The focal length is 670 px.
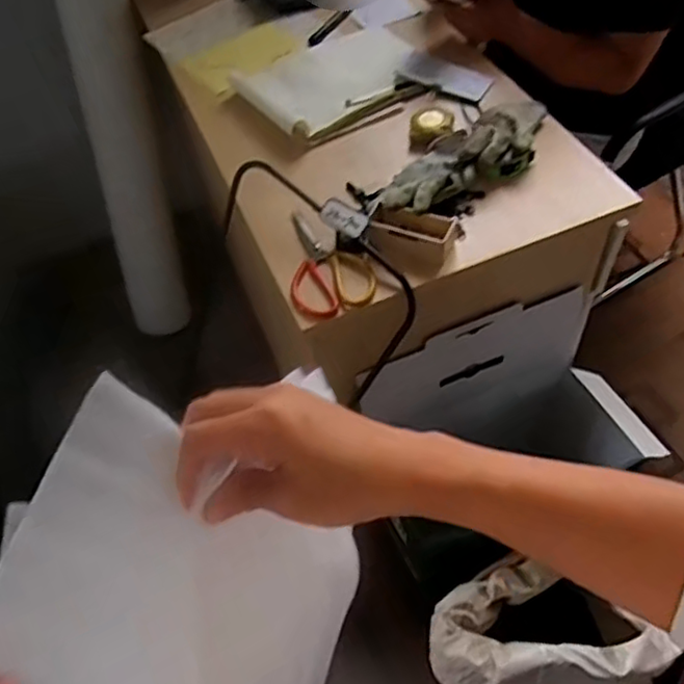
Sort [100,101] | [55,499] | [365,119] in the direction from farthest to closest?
[100,101], [365,119], [55,499]

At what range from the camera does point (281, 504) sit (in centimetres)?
30.7

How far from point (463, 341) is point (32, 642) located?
2.590ft

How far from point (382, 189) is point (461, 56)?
1.288 ft

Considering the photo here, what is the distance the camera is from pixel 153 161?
61.29 inches

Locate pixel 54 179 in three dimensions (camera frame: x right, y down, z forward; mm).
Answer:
(-732, -414, 1710)

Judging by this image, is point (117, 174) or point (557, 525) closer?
point (557, 525)

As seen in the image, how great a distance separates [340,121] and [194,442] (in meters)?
0.822

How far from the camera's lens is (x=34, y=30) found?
5.176 feet

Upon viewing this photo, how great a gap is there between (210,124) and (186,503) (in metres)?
0.926

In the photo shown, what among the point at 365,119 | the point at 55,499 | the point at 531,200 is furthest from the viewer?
the point at 365,119

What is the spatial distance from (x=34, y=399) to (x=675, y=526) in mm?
1594

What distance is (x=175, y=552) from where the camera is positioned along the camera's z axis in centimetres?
32.0

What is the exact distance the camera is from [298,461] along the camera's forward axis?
0.968 feet

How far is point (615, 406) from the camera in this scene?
113.9 centimetres

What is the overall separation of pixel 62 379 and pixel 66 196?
472 millimetres

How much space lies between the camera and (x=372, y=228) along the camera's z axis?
85.9 centimetres

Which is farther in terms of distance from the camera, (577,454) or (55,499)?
(577,454)

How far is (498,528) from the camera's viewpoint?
12.66 inches

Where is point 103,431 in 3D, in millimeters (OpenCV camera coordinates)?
(-107, 40, 300)

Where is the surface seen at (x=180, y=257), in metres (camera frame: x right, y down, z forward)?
(-0.402, -0.211, 1.669)

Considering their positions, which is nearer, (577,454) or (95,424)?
(95,424)

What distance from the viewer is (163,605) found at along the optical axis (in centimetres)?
32.0
